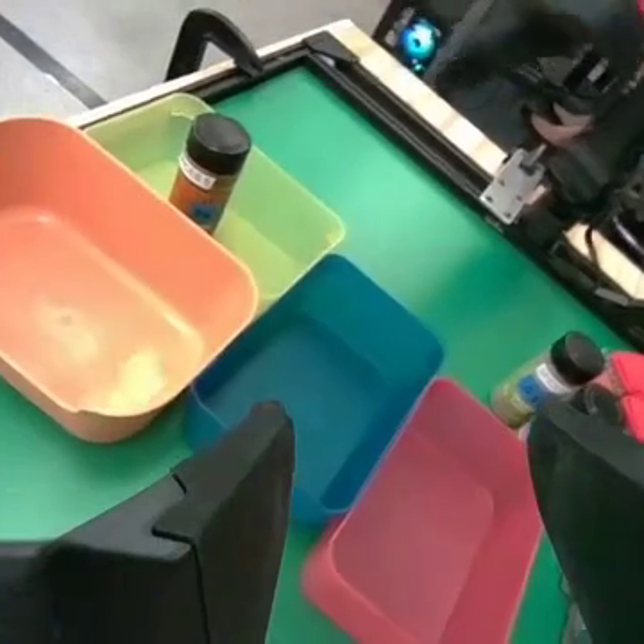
With respect to the gripper, is the jar at <217, 145> located on the left or on the right?
Answer:
left
To line the tool tip up with the jar at <217, 145>, do you move up or down in the image?
Answer:
up
How far is the jar at <217, 145> from where the picture was taken, in inches? Just the number.
Answer:
16.2
What's the along-axis gap between the gripper tips and the orange tray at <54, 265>, in inches? Just the number.
Answer:
12.2
side-to-side offset of the orange tray from fingertips
Measure in inches. Just the number. Use signs: + is right.
Answer:
-9.0
